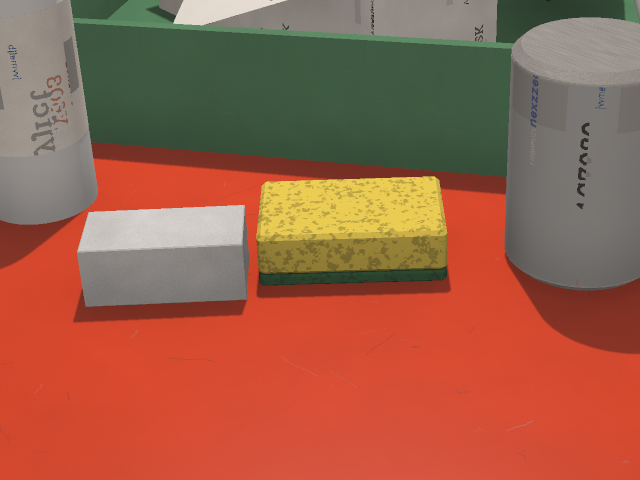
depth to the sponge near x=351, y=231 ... 594mm.
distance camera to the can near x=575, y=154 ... 554mm.
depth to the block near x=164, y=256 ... 584mm.
